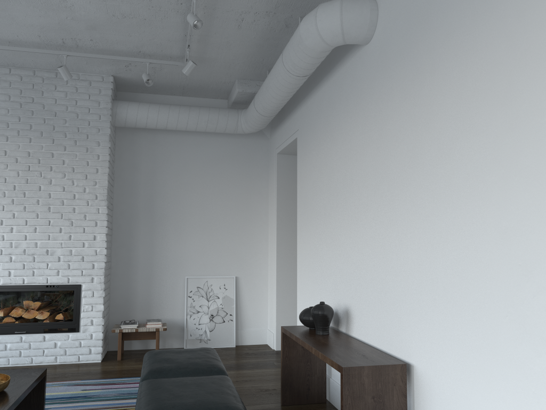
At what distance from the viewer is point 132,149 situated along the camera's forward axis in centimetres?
601

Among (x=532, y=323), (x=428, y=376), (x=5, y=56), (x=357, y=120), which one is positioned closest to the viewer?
(x=532, y=323)

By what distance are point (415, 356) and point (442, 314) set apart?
0.38 metres

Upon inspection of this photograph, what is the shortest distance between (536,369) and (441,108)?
1.30 m

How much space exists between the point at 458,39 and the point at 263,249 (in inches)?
170

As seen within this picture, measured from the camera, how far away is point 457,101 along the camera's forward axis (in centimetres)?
230

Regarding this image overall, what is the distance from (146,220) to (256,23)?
292cm

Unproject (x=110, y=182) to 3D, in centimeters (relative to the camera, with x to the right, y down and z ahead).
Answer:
(-190, -26, 552)

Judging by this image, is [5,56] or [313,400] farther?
[5,56]

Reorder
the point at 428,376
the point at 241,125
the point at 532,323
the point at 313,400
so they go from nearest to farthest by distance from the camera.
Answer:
the point at 532,323, the point at 428,376, the point at 313,400, the point at 241,125

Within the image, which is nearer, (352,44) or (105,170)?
(352,44)

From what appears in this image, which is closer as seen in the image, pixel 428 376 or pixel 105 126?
pixel 428 376

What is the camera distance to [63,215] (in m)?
5.19

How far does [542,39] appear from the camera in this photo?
1790mm

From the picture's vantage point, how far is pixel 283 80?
4.17m

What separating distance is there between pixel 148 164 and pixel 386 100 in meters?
3.78

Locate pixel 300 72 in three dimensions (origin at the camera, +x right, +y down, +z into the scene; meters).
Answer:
(0.23, -1.09, 3.91)

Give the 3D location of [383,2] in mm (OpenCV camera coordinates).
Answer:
(730, -1332, 3121)

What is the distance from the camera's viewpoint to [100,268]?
5235 mm

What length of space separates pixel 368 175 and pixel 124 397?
268cm

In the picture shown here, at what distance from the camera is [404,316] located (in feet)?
9.02

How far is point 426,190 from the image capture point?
2551 millimetres

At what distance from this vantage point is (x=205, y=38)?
4.49m
